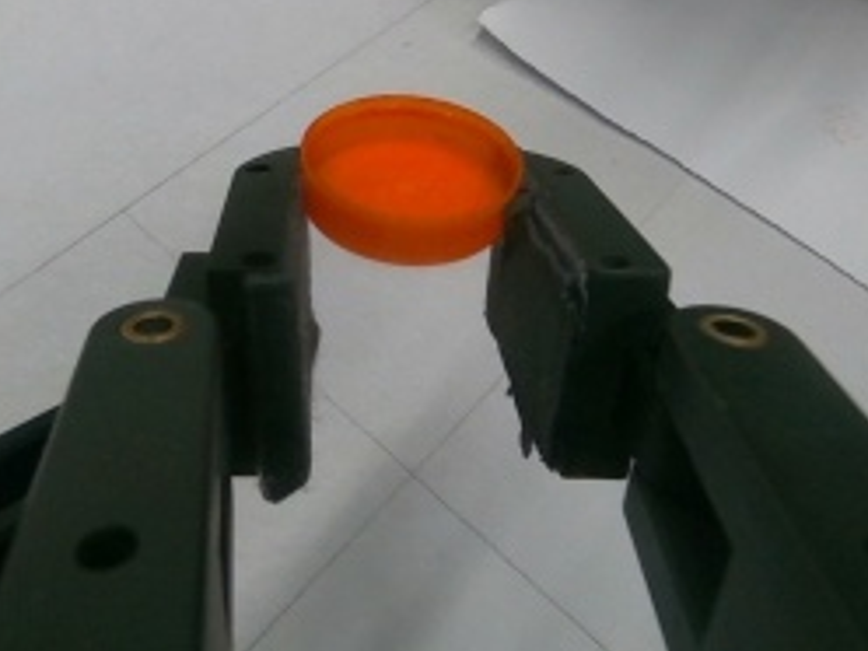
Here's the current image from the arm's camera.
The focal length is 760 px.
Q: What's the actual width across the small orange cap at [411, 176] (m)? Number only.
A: 0.031
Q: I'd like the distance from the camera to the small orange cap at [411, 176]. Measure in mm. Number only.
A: 110
